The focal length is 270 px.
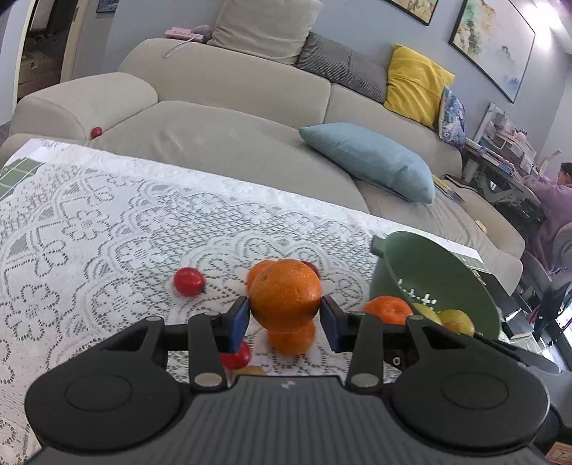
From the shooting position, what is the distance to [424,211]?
75.9cm

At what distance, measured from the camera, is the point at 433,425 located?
4.0cm

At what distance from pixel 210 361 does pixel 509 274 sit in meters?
1.355

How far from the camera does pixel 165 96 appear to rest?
954 mm

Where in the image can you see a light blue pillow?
(368,161)

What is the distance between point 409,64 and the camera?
1.099m

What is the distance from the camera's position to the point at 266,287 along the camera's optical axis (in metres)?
0.136

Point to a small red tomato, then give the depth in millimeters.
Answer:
(95, 131), 500 millimeters

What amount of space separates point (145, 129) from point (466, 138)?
1819mm

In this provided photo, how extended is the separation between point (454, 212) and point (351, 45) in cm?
99.7

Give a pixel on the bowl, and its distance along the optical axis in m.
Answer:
(429, 265), 0.365 m

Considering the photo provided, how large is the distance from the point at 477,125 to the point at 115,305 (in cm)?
211.7

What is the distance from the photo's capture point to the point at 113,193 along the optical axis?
0.330 m

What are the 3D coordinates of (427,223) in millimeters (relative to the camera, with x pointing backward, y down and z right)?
(-713, -45, 414)

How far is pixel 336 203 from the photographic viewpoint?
58.6 centimetres

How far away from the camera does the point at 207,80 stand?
96.5cm

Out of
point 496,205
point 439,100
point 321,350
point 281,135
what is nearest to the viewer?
point 321,350

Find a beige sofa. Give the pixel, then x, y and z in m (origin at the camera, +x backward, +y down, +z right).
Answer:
(232, 136), at (-0.659, -0.271, -0.145)

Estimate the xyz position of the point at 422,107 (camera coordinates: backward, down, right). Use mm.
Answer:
(-1208, -729, 742)

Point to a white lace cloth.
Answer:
(89,222)

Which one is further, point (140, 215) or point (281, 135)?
point (281, 135)

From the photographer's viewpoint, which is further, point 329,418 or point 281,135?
point 281,135
